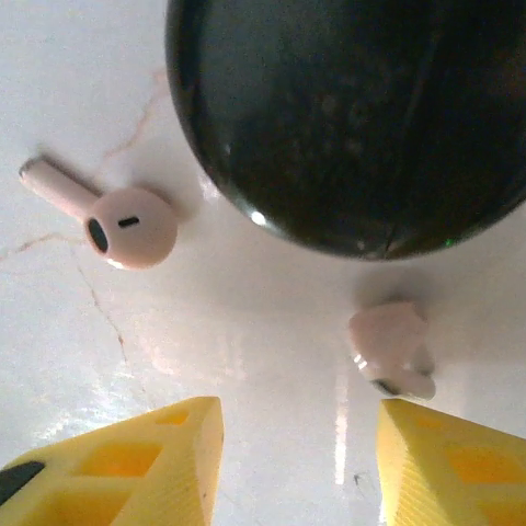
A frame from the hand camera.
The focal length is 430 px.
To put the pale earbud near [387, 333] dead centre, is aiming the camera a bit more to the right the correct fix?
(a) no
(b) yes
b
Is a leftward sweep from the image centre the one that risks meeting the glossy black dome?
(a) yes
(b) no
b
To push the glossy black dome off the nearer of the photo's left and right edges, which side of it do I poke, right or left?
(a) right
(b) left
b
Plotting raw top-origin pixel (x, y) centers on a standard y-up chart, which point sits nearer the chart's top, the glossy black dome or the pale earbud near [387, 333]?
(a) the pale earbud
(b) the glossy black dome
a
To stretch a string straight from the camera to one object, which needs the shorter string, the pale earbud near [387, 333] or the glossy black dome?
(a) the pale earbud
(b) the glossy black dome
b
